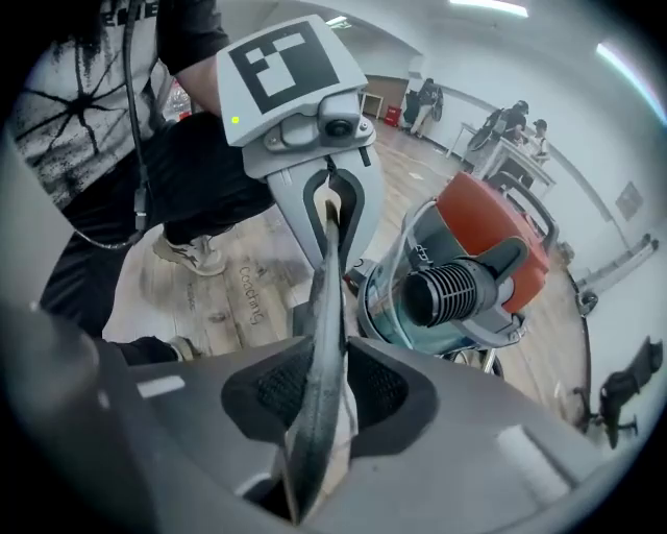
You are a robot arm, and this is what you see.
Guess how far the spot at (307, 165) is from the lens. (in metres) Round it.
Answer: 0.11 metres
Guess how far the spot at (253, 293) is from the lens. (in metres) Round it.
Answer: 0.46 metres
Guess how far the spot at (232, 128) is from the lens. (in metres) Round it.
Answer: 0.07 metres
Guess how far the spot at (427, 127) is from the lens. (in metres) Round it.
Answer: 2.77 metres
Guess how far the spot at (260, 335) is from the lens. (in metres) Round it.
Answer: 0.40 metres
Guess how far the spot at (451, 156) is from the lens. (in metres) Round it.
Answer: 2.51 metres
